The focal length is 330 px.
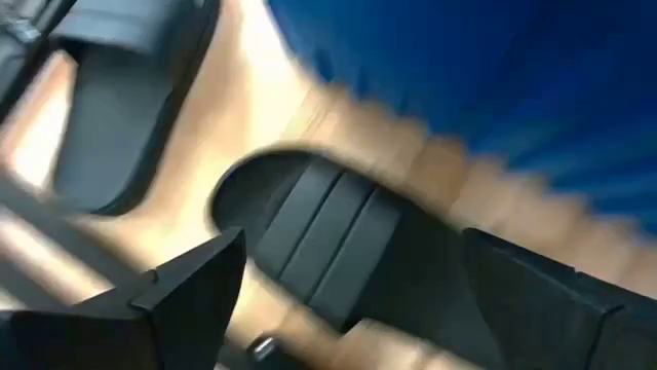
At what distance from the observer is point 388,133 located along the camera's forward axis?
266mm

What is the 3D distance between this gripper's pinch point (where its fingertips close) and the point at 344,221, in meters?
0.095

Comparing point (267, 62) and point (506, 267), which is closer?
point (506, 267)

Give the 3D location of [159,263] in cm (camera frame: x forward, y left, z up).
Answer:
(27.5, 14.2, -6.3)

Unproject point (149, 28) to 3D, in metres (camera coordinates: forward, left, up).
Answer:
(0.238, 0.131, 0.115)

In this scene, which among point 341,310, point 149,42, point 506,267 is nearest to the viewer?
point 506,267

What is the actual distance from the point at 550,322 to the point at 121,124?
0.300m

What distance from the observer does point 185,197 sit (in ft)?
0.914

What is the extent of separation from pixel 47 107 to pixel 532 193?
418mm

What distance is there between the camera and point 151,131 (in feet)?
0.857

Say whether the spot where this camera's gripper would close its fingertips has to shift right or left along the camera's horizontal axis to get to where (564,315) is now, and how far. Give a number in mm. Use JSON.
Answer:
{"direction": "right", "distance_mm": 37}

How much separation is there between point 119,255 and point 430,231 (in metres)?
0.250

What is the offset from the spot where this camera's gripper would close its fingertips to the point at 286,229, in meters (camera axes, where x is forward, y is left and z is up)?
(0.102, 0.038, -0.007)

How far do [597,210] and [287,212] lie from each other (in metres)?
0.222

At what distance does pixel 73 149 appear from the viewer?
0.867 feet

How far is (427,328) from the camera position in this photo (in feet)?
0.721

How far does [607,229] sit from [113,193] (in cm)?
37.2

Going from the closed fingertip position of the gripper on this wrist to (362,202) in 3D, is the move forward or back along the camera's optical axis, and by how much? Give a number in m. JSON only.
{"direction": "forward", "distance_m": 0.097}

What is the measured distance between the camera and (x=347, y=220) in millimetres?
204

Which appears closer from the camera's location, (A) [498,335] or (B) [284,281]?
(A) [498,335]

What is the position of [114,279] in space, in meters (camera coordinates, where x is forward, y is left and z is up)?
(0.261, 0.171, -0.072)

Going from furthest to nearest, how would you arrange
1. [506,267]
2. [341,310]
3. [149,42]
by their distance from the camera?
[149,42], [341,310], [506,267]

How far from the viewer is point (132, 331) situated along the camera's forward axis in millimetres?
53

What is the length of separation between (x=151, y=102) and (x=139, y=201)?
83 mm

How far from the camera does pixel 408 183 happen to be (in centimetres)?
26.0

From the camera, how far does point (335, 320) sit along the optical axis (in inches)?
7.62

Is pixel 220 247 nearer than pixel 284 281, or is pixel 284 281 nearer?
pixel 220 247
